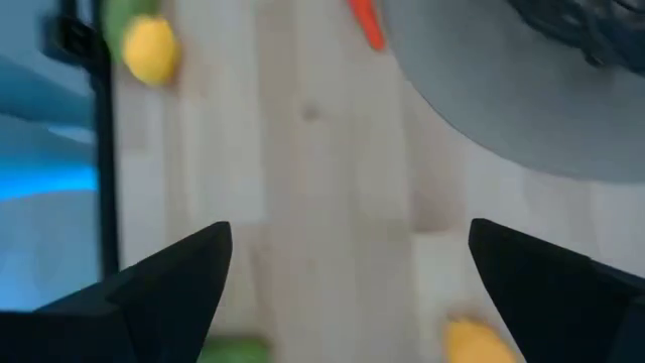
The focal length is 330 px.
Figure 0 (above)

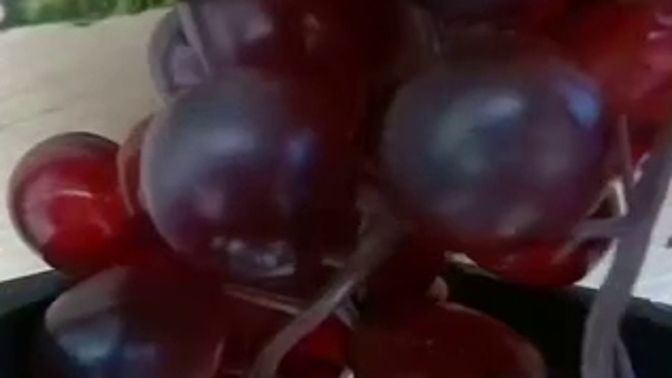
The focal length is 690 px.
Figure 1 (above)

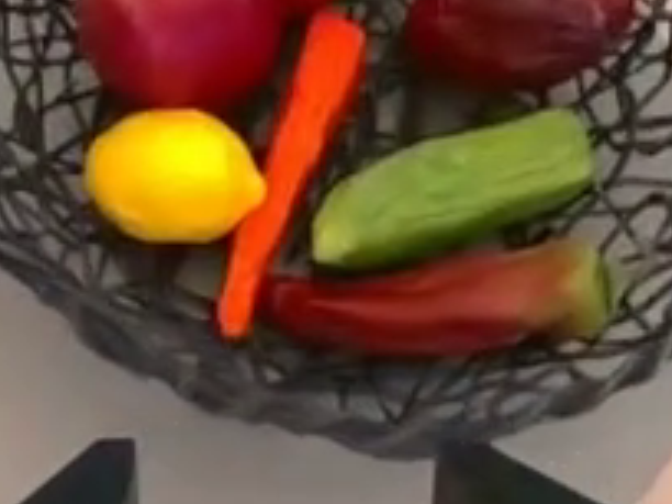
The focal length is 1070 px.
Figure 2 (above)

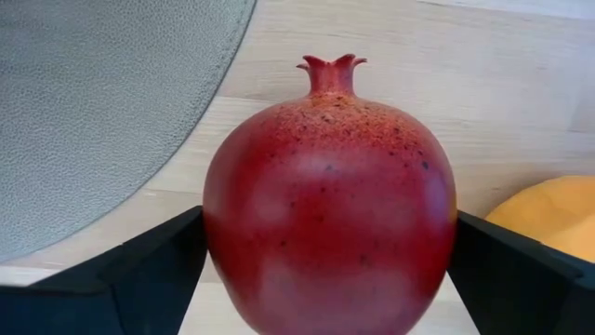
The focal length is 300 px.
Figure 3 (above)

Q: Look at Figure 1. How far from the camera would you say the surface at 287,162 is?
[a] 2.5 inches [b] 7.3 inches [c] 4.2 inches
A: a
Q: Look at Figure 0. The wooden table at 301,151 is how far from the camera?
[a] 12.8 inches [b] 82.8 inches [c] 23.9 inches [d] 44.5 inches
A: a
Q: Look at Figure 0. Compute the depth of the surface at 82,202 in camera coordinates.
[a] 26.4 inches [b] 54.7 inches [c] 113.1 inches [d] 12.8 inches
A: b
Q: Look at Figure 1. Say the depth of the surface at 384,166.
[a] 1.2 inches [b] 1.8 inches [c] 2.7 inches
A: c
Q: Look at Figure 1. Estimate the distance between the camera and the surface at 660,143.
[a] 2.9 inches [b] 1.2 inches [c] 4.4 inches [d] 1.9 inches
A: a
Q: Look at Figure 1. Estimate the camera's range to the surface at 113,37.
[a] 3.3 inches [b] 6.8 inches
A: a
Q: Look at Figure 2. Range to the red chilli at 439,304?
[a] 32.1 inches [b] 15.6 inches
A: b
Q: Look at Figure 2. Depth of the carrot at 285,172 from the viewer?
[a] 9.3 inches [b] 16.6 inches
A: b
